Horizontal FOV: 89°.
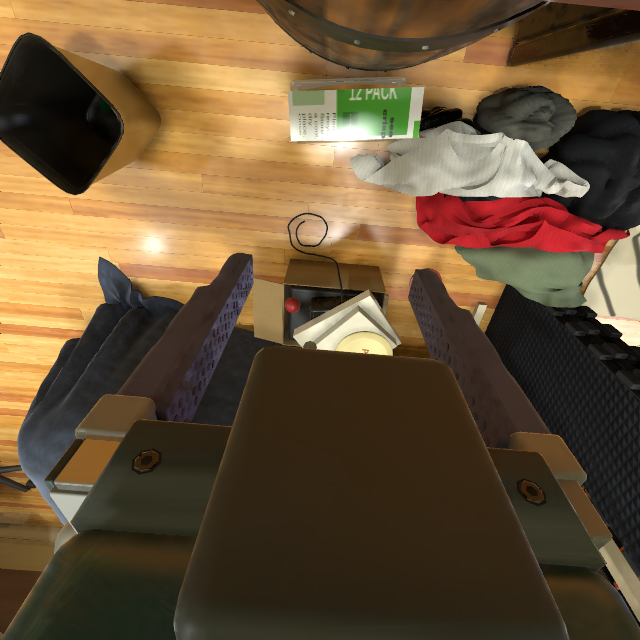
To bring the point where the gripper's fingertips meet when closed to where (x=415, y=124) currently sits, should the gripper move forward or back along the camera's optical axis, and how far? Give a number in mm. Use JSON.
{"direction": "forward", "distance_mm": 402}

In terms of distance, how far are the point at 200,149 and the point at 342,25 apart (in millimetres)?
797

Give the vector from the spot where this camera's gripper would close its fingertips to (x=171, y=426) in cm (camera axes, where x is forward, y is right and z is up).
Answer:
(-10.5, -3.5, -4.3)

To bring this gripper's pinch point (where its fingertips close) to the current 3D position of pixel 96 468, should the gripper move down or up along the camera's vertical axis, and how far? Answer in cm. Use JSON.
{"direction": "down", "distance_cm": 5.1}

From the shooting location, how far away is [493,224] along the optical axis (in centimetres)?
93.2

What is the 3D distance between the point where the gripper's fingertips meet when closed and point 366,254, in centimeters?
104.9

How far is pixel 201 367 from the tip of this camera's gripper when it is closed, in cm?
8.7

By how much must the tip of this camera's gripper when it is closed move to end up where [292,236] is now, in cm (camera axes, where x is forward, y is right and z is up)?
(98.7, -10.4, 27.4)

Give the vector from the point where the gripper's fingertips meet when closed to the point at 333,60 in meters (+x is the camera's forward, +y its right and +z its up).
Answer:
(0.440, 0.019, 0.461)

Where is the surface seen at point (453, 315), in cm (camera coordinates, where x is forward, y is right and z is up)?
(12.5, 5.1, 0.2)

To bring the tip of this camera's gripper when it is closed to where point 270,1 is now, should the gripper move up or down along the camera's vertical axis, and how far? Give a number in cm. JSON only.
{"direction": "up", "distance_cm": 35.0}

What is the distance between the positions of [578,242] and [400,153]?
54.6 cm

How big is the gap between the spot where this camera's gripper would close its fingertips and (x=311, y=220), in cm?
100.7

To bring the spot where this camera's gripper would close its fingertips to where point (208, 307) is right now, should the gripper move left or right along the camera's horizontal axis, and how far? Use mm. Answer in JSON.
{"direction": "left", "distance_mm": 46}

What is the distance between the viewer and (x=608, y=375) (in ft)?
2.528

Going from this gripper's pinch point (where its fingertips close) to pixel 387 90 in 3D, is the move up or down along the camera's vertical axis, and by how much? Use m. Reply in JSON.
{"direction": "up", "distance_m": 0.361}

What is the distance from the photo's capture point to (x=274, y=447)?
0.118ft

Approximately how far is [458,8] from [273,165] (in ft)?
2.684

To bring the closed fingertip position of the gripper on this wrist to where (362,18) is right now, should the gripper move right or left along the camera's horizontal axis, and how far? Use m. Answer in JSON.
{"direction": "right", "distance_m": 0.036}

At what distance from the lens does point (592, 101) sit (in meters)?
0.910
